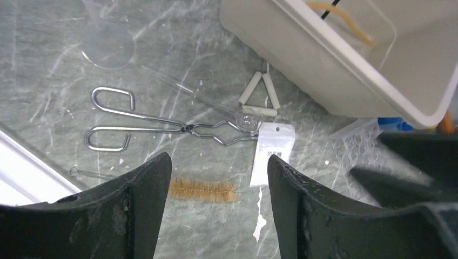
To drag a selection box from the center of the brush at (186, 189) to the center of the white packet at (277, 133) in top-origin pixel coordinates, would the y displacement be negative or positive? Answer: negative
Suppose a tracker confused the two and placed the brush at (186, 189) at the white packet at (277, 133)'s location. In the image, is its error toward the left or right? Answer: right
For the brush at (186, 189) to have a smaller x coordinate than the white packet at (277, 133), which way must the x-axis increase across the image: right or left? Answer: right
